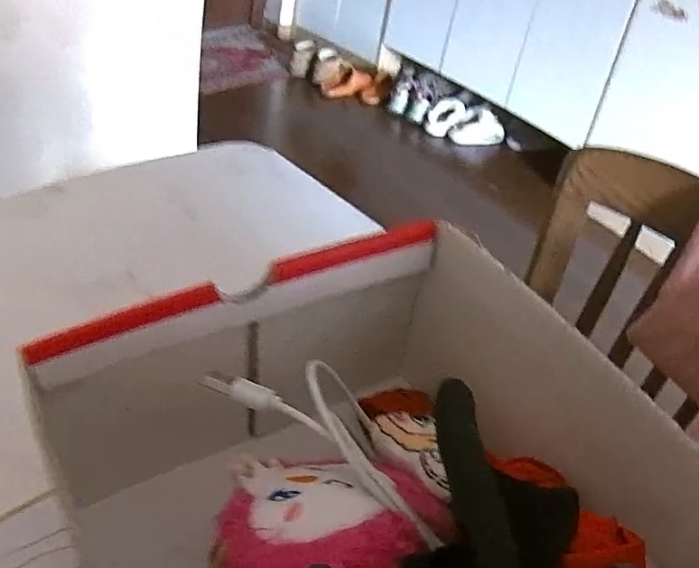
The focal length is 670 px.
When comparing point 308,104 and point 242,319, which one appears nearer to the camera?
point 242,319

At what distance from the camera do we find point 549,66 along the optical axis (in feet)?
6.62

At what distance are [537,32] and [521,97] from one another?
0.24 m

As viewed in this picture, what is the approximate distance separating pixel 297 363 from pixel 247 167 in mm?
280

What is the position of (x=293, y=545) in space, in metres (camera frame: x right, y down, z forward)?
(-0.021, 0.088, 0.219)

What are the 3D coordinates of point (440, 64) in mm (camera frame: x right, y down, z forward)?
(304, -818, 2398)

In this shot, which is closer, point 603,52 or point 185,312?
point 185,312

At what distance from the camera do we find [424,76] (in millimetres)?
2547

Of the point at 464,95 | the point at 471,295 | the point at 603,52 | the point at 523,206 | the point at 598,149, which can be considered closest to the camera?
the point at 471,295

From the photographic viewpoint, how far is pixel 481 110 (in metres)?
2.33

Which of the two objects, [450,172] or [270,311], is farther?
[450,172]

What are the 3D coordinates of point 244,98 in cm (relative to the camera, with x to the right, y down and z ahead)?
(-41.0, -70.4, 248.0)

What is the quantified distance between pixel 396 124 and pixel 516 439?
7.298 ft

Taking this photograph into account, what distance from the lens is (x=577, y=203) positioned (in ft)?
2.27

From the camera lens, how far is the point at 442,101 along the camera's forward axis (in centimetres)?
239.8

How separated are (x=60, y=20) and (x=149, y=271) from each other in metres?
0.86

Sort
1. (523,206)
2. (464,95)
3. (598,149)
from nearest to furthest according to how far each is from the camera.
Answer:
(598,149) < (523,206) < (464,95)

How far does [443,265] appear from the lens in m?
0.33

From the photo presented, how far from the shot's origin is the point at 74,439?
0.27 m

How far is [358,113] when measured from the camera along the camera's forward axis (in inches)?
97.22

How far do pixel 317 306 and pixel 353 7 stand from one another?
263.0 cm

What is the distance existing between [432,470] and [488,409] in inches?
3.09

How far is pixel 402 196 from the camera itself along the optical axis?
6.597 feet
